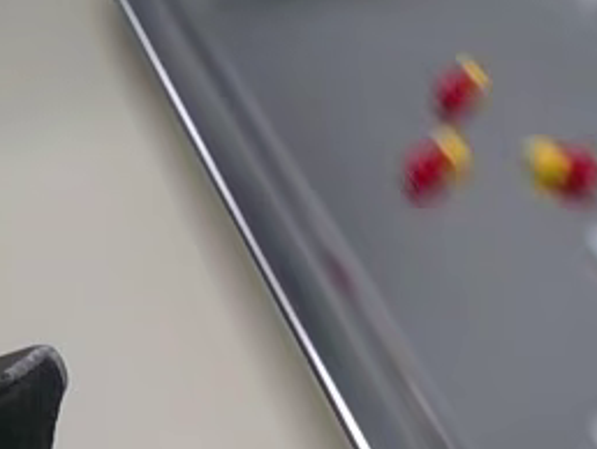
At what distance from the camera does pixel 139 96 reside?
261 mm

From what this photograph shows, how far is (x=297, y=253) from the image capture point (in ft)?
0.633

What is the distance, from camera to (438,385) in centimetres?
18.6

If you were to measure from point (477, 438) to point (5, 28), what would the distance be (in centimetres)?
19.7

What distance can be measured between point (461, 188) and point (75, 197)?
99mm

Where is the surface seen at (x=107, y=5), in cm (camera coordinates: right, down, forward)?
(-6.1, -6.9, 29.7)

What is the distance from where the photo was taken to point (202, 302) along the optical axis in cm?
20.4

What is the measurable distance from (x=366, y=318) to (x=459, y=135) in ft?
0.265

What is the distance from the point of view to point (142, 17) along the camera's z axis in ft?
0.854

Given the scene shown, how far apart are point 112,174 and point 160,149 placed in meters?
0.016

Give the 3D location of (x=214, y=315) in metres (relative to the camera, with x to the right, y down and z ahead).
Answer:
(-0.019, 0.021, 0.201)

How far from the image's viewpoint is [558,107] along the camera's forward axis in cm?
26.5

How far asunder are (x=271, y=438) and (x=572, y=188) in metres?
0.112

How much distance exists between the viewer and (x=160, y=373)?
188 millimetres

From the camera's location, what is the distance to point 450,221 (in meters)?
0.227

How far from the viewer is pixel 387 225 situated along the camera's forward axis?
0.734 feet

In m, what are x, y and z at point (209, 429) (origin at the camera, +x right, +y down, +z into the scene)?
(-0.018, 0.041, 0.178)
